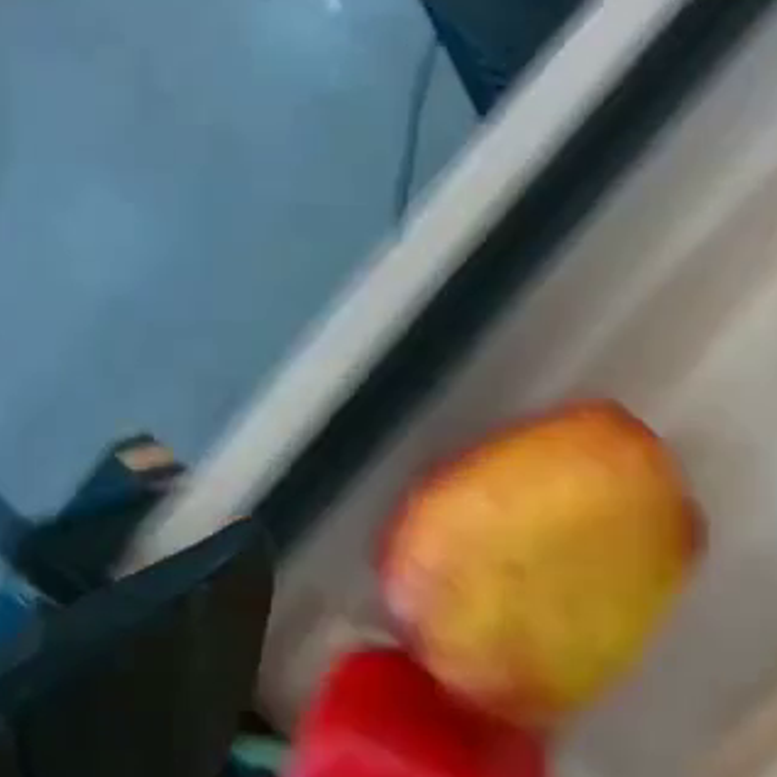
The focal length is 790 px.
[INFO] breadth of the fruit at pixel (x=543, y=538): 3.0 inches
[INFO] the fruit at pixel (x=543, y=538) → the red pepper at pixel (x=419, y=775) length: 2.8 inches
